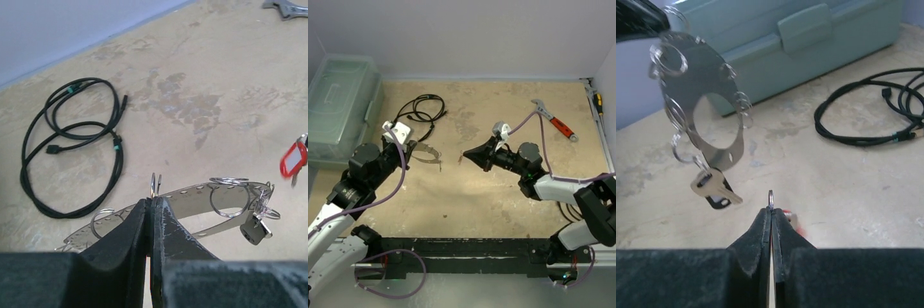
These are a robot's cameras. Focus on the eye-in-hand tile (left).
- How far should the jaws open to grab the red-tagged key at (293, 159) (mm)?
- 20 mm.
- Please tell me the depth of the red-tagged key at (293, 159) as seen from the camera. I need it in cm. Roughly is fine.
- 25 cm.
